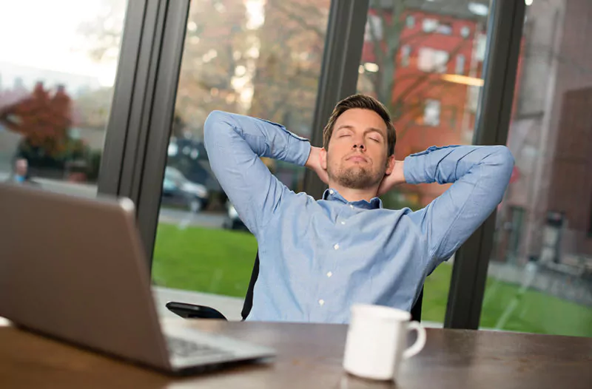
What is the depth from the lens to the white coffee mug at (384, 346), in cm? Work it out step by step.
Edges: (345, 342), (425, 342)
Real size parallel to the image plane ≈ 11.9 cm
Apparent size = 425 − 345 = 80 px
Focal length ≈ 640 px
Depth = focal length × real size / apparent size = 640 × 11.9 / 80 = 95.2 cm
